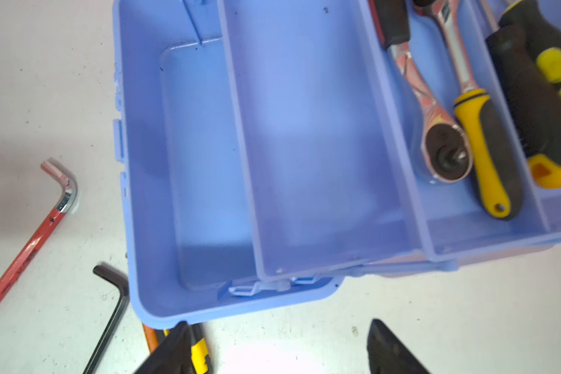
<question>Project the fingertip-to-screwdriver near <548, 130> vector onto the approach axis: how long is it (centimeters)?</question>
<answer>That'd be 6.5 centimetres.</answer>
<question>Tell me which way, left or right, the TCP should go for the screwdriver near <548, 130>.</question>
<answer>Right!</answer>
<question>Up or down, and how much, to bring the fingers in line with the screwdriver near <548, 130> in the wrist camera picture (centimeters)?</question>
<answer>Estimate: 5.5 centimetres up.</answer>
